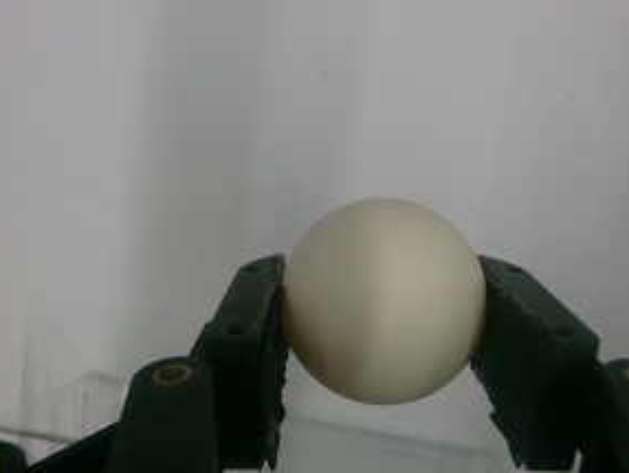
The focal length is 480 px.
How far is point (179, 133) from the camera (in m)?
0.28
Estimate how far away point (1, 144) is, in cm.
29.7
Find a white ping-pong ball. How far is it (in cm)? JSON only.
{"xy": [383, 313], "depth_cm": 7.4}
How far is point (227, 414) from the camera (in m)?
0.07
